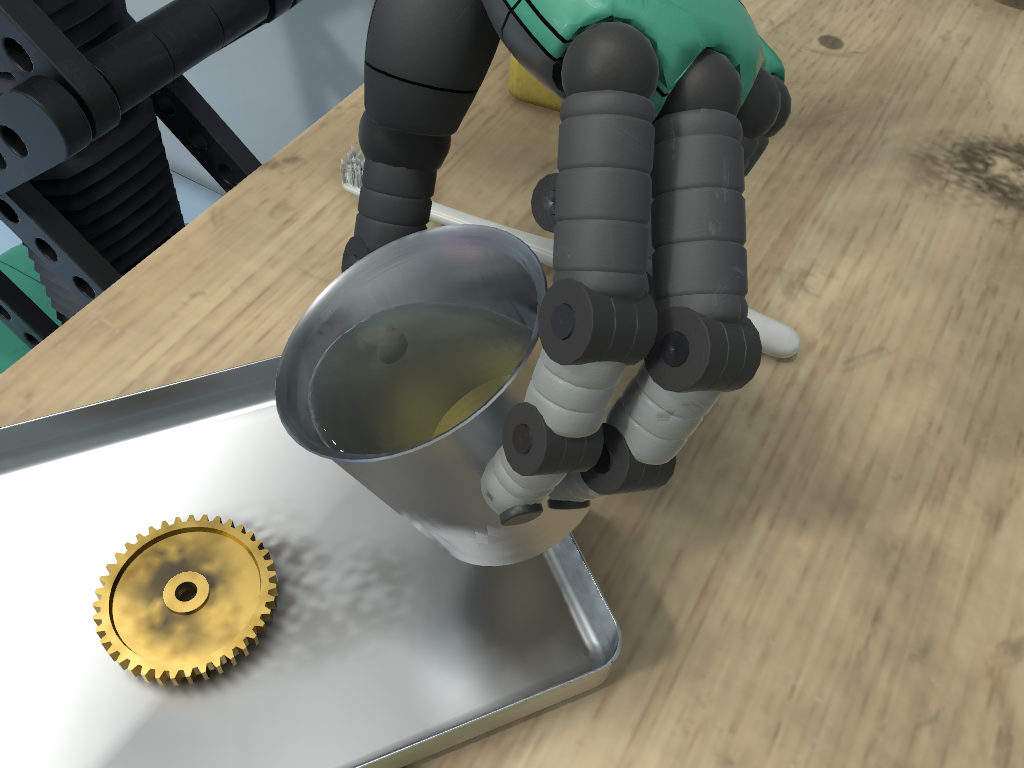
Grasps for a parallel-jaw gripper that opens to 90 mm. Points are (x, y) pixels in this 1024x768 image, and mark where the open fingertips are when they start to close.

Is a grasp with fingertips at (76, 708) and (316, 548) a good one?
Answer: Yes

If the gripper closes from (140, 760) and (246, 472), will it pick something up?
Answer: Yes

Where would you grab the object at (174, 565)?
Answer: [[59, 662], [306, 544]]

